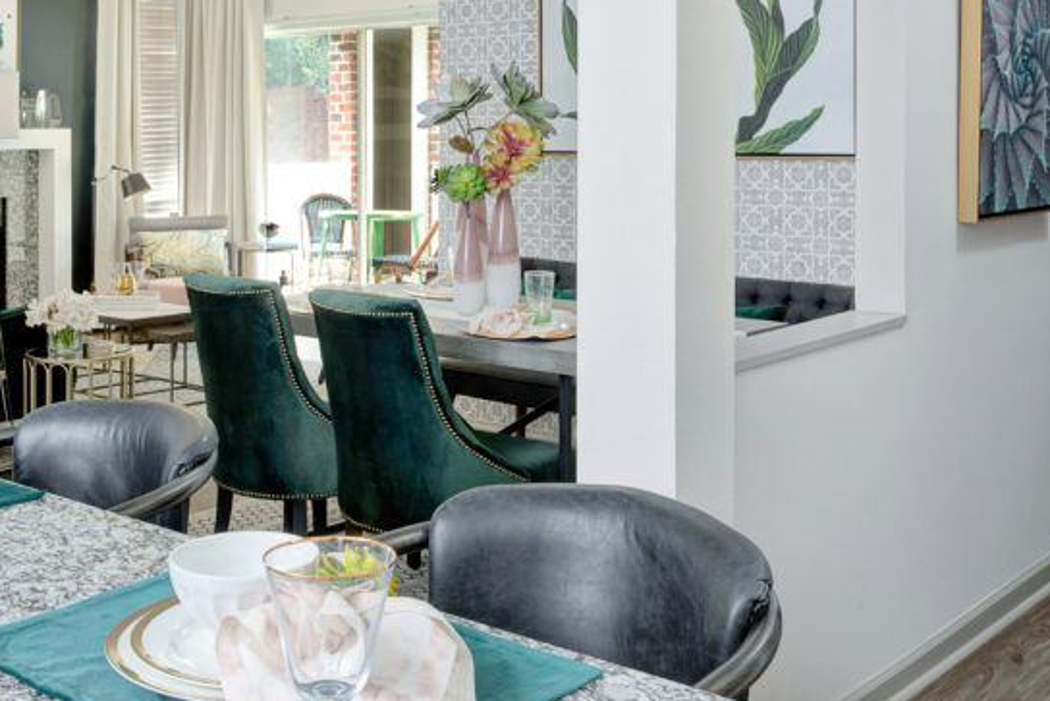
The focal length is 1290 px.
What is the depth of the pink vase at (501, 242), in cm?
337.3
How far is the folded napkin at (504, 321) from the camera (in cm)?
315.4
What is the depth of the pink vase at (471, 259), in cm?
344.1
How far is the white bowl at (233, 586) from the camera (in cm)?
100.7
